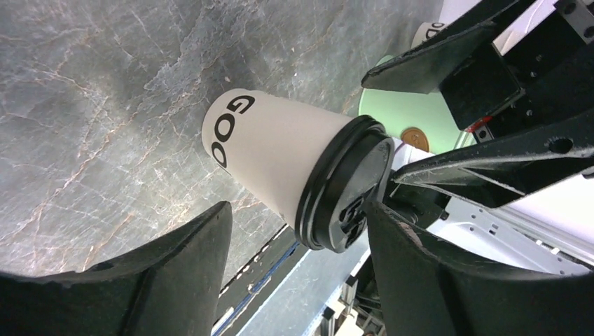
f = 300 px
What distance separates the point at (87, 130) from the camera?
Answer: 15.8 cm.
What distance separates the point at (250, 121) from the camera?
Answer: 19.5 cm.
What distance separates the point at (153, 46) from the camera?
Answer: 16.6 cm.
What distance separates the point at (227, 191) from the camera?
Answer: 27.2 cm.
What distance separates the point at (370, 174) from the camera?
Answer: 17.9 cm.
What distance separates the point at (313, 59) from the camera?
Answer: 28.8 cm.
